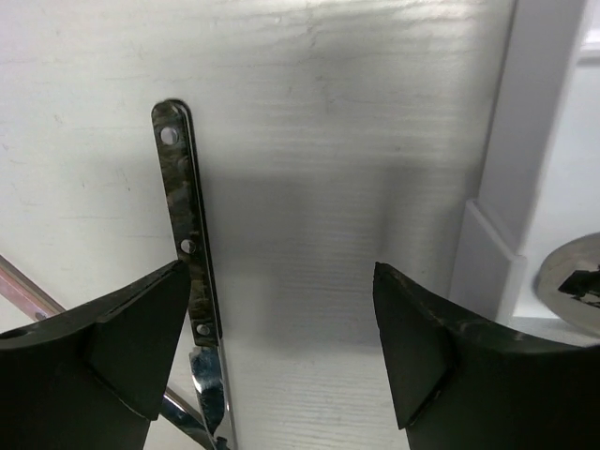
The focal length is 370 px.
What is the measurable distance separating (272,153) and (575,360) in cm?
11.1

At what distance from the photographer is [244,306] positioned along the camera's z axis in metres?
0.173

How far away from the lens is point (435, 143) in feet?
0.416

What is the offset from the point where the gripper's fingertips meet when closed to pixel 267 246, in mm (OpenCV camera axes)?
(-5, -9, 6)

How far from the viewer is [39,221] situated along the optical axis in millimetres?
166

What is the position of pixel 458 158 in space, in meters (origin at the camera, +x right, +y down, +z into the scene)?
(0.058, -0.024, 0.128)

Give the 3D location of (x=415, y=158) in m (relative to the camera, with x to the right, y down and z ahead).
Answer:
(0.044, -0.025, 0.130)

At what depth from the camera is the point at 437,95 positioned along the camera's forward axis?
0.119 metres

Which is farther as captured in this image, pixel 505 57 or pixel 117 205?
pixel 117 205

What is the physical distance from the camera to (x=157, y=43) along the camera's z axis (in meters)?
0.123

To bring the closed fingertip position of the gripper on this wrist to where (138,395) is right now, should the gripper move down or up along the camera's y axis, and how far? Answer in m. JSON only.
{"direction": "down", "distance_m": 0.030}

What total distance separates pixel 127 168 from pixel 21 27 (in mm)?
57

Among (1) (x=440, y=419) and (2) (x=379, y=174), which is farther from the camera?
(2) (x=379, y=174)

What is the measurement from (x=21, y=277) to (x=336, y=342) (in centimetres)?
15.9

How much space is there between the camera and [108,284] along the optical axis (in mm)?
178

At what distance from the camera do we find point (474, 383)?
6.4 cm

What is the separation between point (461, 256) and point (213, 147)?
0.102 m

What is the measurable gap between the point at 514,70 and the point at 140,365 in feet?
0.444

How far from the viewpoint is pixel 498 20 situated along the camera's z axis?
0.108 m

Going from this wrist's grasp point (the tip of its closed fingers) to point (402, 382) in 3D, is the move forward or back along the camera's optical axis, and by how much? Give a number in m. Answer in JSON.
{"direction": "back", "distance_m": 0.042}

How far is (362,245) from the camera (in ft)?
0.490

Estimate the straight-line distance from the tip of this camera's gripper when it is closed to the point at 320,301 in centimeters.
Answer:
2.9

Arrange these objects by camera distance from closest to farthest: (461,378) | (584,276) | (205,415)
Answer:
(461,378) → (584,276) → (205,415)

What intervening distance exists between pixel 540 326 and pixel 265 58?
146mm

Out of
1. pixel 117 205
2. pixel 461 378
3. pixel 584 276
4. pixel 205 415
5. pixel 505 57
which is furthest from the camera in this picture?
pixel 205 415

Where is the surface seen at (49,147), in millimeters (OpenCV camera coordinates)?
(-99, -33, 148)

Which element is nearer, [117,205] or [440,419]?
[440,419]
